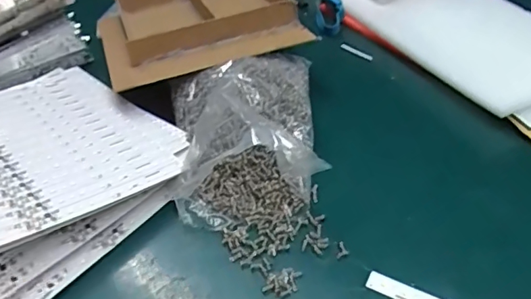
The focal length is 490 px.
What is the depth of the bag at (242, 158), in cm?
52.4
